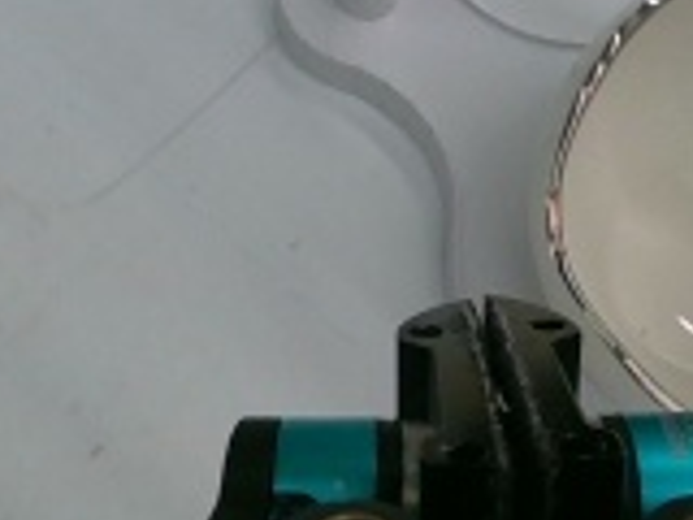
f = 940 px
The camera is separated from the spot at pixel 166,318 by 11.5 inches.
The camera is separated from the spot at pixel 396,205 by 12.2 inches.
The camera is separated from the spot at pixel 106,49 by 12.5 inches.
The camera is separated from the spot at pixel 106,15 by 12.6 inches.
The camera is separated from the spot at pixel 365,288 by 11.8 inches.
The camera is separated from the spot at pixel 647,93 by 10.1 inches.
